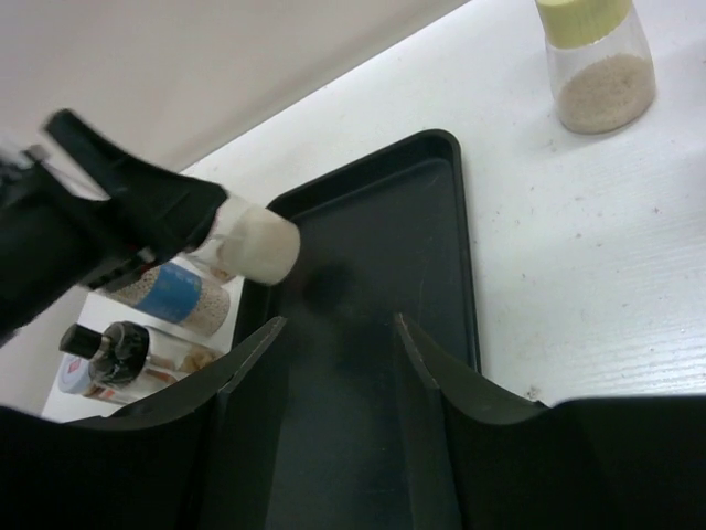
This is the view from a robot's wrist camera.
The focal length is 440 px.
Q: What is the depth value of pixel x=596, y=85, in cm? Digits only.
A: 27.9
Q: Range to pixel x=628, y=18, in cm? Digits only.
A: 24.9
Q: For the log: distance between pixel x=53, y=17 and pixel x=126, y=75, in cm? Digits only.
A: 9.9
